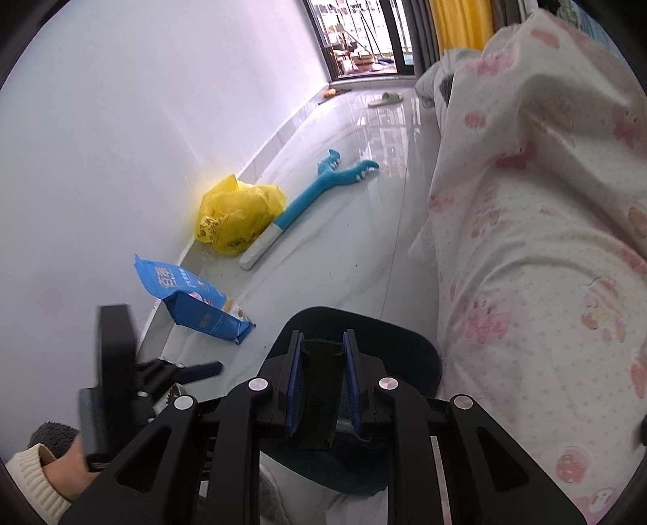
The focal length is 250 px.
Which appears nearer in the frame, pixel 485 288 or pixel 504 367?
pixel 504 367

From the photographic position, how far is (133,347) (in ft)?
0.35

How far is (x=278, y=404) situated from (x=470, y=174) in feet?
0.89

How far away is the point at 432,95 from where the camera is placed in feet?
2.69

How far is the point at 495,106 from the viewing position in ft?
0.47

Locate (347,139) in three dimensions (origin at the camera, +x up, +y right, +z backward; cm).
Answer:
(66.9, 12.8, -112.2)

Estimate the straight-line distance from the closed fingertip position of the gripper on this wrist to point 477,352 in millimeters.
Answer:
127

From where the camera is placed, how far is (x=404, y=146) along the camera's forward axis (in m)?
0.96

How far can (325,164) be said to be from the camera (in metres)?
0.97

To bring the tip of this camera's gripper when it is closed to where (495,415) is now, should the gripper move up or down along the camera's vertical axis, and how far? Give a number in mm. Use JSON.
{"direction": "down", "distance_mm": 54}

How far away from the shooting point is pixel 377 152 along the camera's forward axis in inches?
38.81

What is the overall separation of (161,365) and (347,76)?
2.41 m

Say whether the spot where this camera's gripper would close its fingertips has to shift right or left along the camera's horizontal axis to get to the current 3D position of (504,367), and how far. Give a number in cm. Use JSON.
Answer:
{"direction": "right", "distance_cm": 12.0}

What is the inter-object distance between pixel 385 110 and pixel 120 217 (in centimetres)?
144.5

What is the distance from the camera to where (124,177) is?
21.73 inches

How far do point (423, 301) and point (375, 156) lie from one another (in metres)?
0.69

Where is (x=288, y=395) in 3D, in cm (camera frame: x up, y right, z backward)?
(-4.1, -1.1, -7.5)

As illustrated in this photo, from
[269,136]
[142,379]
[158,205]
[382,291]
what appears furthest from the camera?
[269,136]

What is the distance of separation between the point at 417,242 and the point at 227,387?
2.243 ft

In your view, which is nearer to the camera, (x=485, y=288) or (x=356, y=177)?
(x=485, y=288)

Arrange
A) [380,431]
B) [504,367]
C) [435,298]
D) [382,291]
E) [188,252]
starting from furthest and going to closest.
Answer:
[188,252] → [382,291] → [435,298] → [504,367] → [380,431]

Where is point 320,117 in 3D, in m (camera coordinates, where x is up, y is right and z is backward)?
(1.013, -0.017, -1.400)

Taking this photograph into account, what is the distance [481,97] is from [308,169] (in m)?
0.96

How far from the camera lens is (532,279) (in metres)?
0.13

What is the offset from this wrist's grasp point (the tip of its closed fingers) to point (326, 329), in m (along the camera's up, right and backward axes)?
(-0.049, 0.004, -0.234)

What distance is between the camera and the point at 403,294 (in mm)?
615

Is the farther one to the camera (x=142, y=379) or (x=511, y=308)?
(x=142, y=379)
